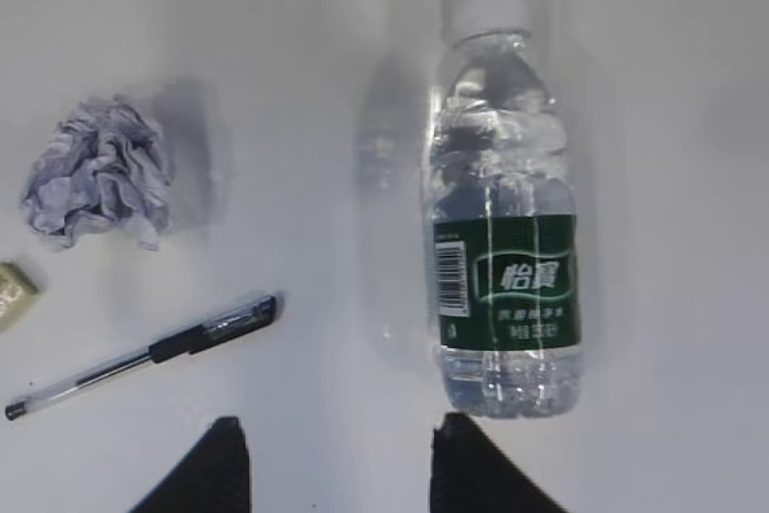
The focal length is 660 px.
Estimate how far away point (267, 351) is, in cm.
33.3
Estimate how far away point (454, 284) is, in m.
0.276
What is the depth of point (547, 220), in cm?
26.5
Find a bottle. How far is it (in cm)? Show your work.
Pixel: (496, 188)
Endpoints: (429, 214), (572, 202)
Size in pixels = sqrt((572 - 429)^2 + (214 - 202)^2) = 144 px
Physical size: about 5.9 cm
Depth = focal length * physical size / size in pixels = 660 * 5.9 / 144 = 27.0 cm
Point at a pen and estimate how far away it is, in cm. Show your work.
Pixel: (247, 320)
Endpoints: (6, 416), (278, 307)
Size in pixels = sqrt((278 - 6)^2 + (416 - 307)^2) = 293 px
Physical size: about 15.1 cm
Depth = focal length * physical size / size in pixels = 660 * 15.1 / 293 = 34.0 cm
